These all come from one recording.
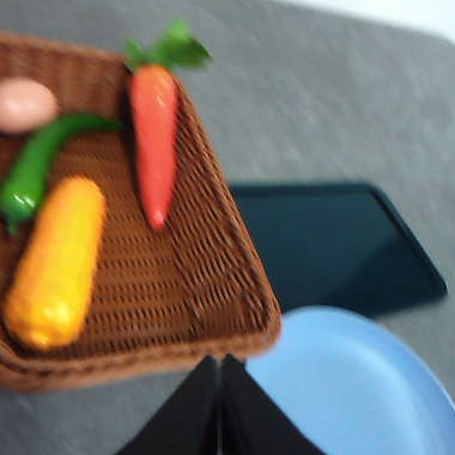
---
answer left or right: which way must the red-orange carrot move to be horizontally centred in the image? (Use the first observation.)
Right.
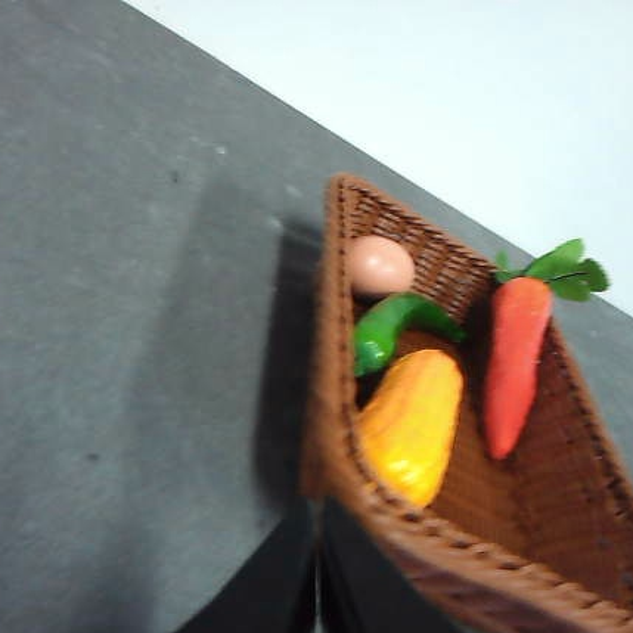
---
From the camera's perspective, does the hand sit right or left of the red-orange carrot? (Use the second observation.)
Left.
